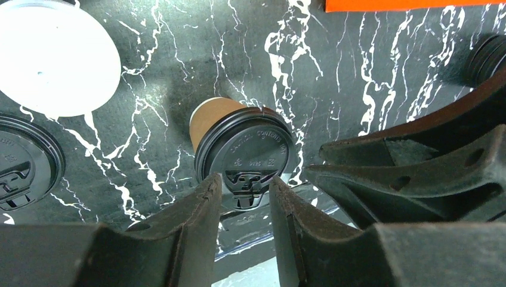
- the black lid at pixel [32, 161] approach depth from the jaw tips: 4.7 cm
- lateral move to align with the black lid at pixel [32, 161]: 18.3 cm left
